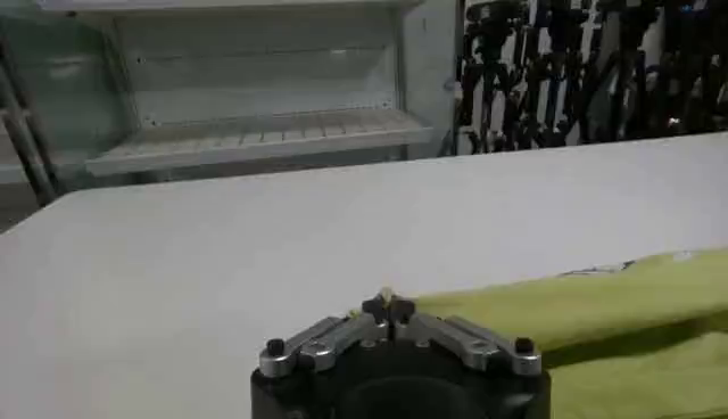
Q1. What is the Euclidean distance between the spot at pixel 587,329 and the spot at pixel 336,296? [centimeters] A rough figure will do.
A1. approximately 17 centimeters

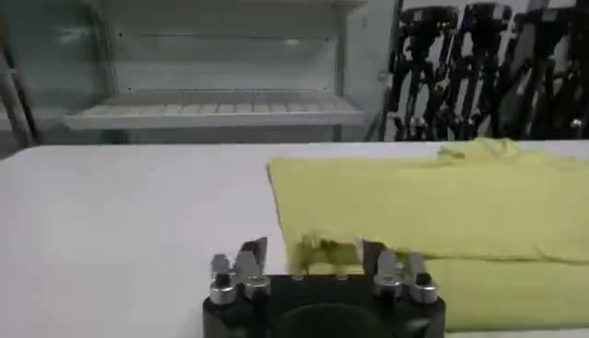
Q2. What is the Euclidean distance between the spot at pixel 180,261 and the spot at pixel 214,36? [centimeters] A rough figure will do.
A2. approximately 112 centimeters

